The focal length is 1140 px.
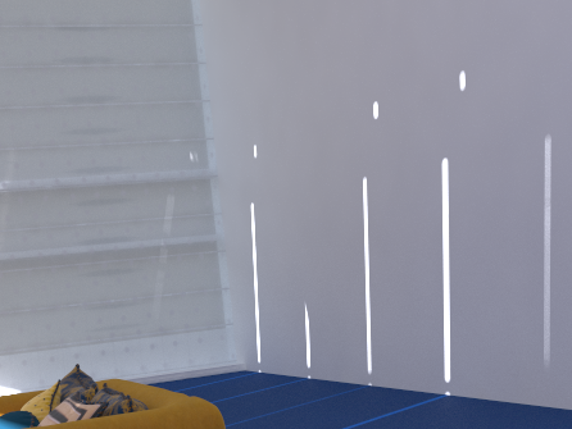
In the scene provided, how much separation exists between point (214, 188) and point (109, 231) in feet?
5.11

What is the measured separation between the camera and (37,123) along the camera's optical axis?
14.4m

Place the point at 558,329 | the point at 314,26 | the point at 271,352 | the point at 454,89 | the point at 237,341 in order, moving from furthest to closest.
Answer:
the point at 237,341
the point at 271,352
the point at 314,26
the point at 454,89
the point at 558,329

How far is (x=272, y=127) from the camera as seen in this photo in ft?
44.6

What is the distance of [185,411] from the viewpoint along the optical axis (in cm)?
452

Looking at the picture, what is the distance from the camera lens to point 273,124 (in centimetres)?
1355

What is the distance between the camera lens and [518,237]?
365 inches

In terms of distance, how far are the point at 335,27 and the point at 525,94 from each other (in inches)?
131

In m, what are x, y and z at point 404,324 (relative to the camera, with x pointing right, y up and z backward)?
(1.16, -1.08, -11.06)

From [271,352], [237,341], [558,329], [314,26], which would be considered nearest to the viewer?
[558,329]

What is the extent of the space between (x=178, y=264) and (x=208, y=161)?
1.43m

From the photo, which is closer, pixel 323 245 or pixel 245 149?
pixel 323 245

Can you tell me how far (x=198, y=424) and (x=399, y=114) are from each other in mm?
6807

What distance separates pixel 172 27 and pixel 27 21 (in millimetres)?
1887

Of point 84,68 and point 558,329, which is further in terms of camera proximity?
point 84,68

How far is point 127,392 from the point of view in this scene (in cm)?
540

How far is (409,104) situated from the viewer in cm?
1071

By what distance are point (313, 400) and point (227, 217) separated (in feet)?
15.0

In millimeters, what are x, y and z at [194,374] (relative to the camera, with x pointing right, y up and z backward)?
(-1190, -2076, -14634)

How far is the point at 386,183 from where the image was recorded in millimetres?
11203

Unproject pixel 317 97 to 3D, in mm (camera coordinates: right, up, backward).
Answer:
(338, 1246, -12449)

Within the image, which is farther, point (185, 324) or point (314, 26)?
point (185, 324)

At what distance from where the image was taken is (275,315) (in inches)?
549
